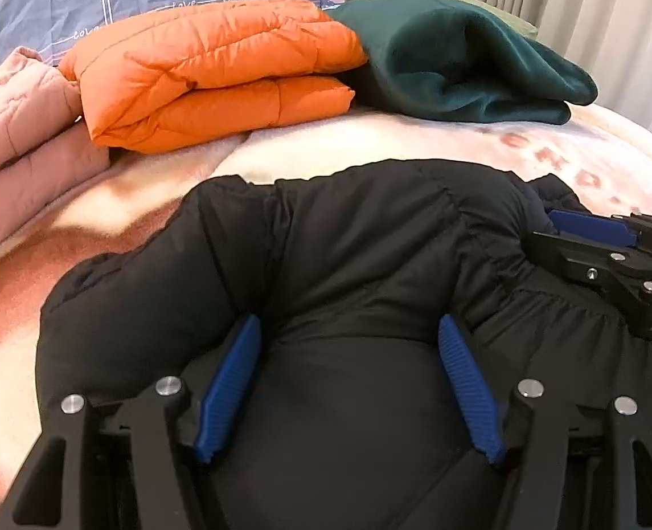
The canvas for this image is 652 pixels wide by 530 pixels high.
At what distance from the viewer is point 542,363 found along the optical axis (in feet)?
0.31

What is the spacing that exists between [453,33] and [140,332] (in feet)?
0.91

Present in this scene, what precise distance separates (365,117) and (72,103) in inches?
8.74

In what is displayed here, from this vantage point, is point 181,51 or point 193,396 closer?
point 193,396

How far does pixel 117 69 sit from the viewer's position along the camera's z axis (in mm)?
160

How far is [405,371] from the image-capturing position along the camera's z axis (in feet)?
0.31

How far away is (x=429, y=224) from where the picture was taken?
0.12 meters

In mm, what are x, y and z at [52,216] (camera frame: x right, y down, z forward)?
(-175, -25, 172)

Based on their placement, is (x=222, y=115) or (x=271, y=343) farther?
(x=222, y=115)

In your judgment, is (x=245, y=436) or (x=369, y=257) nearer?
(x=245, y=436)

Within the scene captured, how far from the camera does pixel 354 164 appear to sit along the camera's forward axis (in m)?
0.21

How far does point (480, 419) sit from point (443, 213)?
7.2 centimetres

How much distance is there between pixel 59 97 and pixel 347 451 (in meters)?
0.25

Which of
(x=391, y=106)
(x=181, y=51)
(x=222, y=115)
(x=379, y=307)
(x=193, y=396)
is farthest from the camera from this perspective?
(x=391, y=106)

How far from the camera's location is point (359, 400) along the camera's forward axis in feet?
0.29

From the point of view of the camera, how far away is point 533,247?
0.14 metres

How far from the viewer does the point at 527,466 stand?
4.8 cm

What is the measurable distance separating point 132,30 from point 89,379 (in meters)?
0.24

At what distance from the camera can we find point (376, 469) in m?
0.07

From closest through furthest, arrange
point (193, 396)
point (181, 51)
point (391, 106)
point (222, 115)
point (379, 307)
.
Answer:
point (193, 396) < point (379, 307) < point (181, 51) < point (222, 115) < point (391, 106)

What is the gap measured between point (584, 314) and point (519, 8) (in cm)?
108.7

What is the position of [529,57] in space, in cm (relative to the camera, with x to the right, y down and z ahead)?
(18.7, -18.7, 24.1)

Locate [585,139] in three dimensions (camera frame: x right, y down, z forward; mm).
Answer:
(266, -123, 270)
